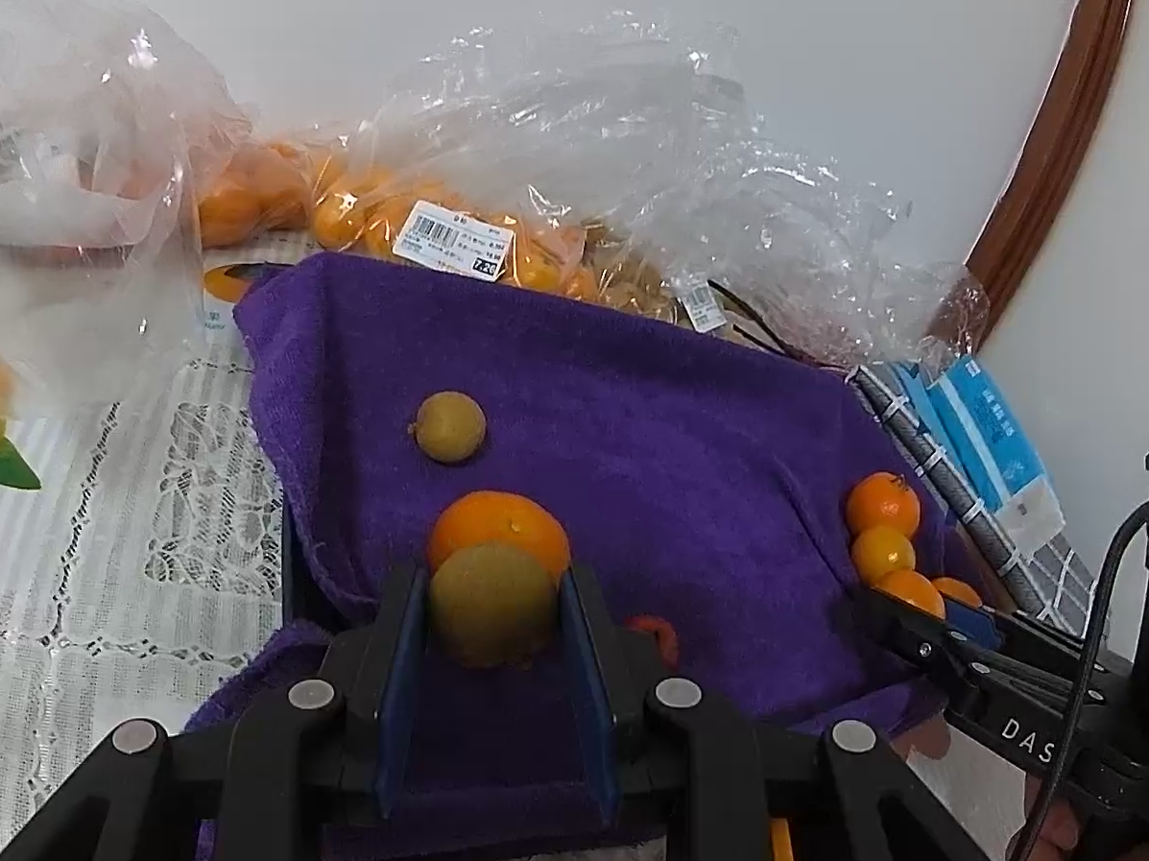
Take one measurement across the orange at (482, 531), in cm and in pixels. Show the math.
Physical span ≈ 3.8 cm
Endpoints: (433, 527), (568, 539)
Span in the image = sqrt((568 - 433)^2 + (539 - 527)^2) = 136 px
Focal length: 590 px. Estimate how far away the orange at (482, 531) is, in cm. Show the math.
Depth = focal length * physical span / span in the image = 590 * 3.8 / 136 = 16.5 cm
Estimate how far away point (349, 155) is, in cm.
30.3
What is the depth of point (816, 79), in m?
0.367
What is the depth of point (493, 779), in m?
0.130
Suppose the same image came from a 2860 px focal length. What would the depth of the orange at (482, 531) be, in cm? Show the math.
Depth = focal length * physical span / span in the image = 2860 * 3.8 / 136 = 79.9 cm
